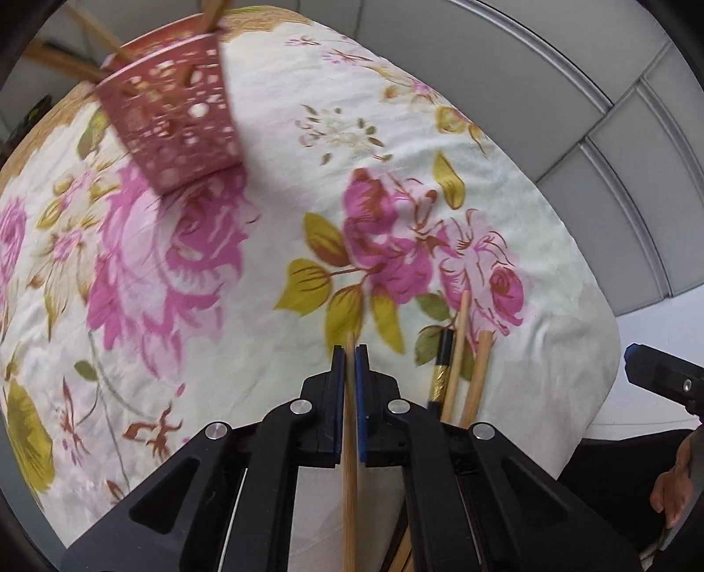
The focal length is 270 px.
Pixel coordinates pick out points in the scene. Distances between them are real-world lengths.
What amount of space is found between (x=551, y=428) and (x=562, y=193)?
588 mm

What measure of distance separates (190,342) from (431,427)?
4.84 inches

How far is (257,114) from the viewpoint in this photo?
0.179 meters

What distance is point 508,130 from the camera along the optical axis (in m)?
0.495

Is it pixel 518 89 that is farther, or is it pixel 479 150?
pixel 518 89

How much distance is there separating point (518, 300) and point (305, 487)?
0.173 metres

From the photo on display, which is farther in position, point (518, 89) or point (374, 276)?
point (518, 89)

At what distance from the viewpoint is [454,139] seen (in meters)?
0.197

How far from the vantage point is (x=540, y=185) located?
1.688ft

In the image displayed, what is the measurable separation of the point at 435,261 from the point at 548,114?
56.4cm

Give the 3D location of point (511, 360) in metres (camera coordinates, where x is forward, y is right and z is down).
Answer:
(0.147, 0.101, 0.046)

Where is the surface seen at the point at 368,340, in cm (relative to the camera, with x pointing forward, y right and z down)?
(14.0, 0.9, 2.8)

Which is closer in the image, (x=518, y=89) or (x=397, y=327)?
(x=397, y=327)

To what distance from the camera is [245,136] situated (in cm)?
17.0

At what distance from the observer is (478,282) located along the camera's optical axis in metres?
0.160

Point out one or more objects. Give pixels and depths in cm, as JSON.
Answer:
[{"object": "single wooden chopstick", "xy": [350, 461], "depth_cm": 11.7}, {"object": "floral tablecloth", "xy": [272, 228], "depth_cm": 15.1}, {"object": "pink perforated holder", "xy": [176, 119], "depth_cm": 10.2}]

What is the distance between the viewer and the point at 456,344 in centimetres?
14.4

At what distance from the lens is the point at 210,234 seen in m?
0.144
